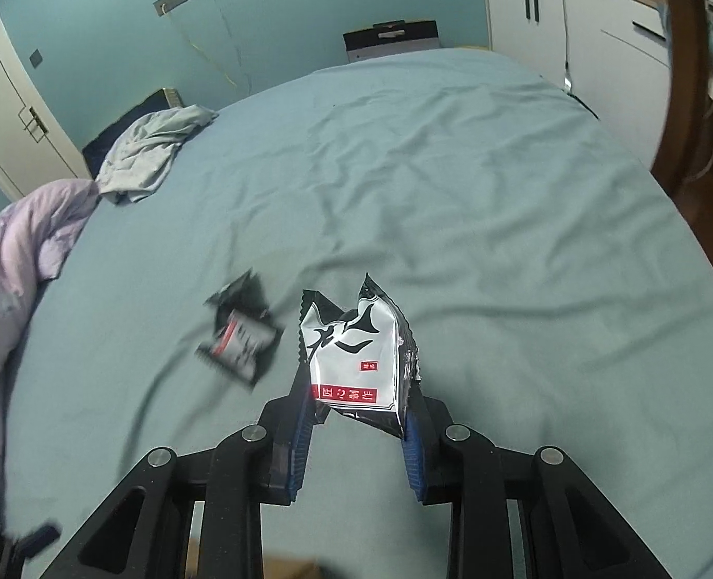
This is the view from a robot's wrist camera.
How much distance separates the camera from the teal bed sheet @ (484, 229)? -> around 27.8cm
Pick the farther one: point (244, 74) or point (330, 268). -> point (244, 74)
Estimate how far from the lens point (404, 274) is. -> around 26.9cm
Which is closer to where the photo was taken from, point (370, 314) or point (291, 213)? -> point (370, 314)
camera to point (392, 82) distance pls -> around 50.3cm
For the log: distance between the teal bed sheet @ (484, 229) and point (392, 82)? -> around 40.0cm
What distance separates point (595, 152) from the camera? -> around 30.4cm
